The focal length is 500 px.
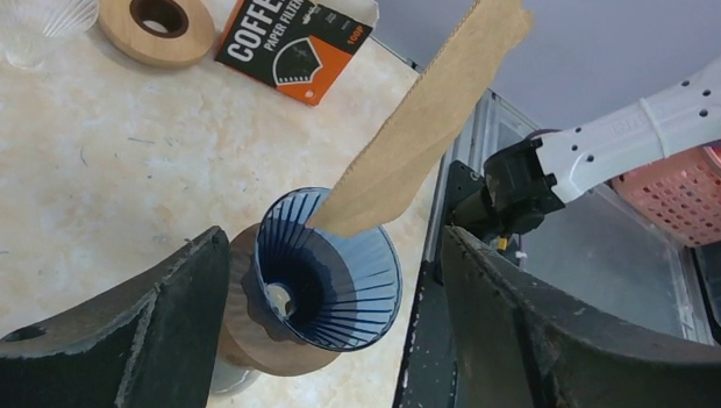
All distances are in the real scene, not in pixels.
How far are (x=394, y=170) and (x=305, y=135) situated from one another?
1.353 feet

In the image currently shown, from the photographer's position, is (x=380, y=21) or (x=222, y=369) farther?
(x=380, y=21)

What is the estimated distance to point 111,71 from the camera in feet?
1.56

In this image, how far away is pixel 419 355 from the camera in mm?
538

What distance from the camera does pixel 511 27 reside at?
0.591 ft

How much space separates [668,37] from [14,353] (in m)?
0.86

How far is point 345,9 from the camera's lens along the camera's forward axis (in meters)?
0.52

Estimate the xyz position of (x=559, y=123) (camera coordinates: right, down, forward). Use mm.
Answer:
(347, -141, 887)

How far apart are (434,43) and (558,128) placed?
0.891ft

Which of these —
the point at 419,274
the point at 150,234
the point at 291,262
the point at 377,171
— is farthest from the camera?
the point at 419,274

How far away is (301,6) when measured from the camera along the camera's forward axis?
19.45 inches

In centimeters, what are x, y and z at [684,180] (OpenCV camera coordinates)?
(54.8, -4.0, 87.3)

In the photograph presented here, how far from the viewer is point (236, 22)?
1.676ft

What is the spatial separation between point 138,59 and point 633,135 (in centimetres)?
49.3

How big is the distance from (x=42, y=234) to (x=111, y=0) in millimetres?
250

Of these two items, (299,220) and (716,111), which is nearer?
(299,220)

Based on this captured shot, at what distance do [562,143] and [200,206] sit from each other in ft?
1.23

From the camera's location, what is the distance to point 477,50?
172mm

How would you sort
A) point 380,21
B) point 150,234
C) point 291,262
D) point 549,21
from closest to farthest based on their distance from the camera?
point 291,262, point 150,234, point 549,21, point 380,21

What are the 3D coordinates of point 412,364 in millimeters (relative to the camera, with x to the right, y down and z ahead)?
(52, 164, 528)

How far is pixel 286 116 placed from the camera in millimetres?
582

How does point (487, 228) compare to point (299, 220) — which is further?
point (487, 228)

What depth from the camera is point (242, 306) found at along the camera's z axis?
299 mm
